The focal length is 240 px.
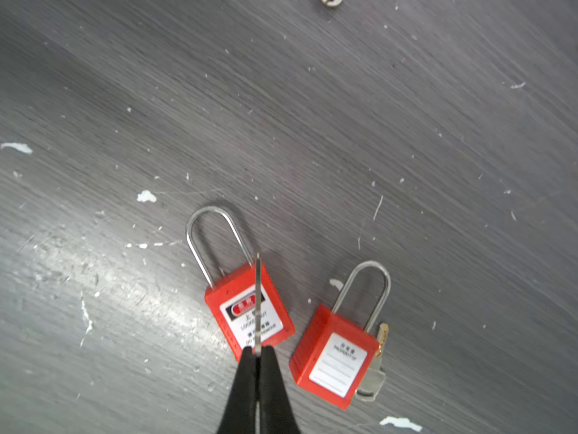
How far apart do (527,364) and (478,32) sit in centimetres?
23.8

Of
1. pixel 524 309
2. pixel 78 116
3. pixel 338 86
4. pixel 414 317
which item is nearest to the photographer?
pixel 78 116

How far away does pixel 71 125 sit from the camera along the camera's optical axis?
0.127 metres

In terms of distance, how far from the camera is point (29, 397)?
4.97 inches

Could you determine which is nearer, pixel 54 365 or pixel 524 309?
pixel 54 365

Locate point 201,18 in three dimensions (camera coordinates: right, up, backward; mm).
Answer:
(-54, 113, -143)

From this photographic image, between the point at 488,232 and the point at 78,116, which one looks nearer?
the point at 78,116

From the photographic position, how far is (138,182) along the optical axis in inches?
5.42

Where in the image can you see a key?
(257, 297)

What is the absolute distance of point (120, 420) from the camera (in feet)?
0.461

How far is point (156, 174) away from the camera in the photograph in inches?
5.52

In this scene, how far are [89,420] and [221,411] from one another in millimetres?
83

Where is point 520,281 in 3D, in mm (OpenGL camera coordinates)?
(175, -46, -212)

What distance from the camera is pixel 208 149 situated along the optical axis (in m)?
0.148

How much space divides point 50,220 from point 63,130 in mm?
50

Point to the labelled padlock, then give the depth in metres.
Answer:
(243, 319), 0.138 metres

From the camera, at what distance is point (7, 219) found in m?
0.120

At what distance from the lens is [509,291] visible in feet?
0.689

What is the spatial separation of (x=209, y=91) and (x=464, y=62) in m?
0.180

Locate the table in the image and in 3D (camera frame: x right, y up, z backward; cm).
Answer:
(301, 113), at (0.6, 6.4, -16.2)
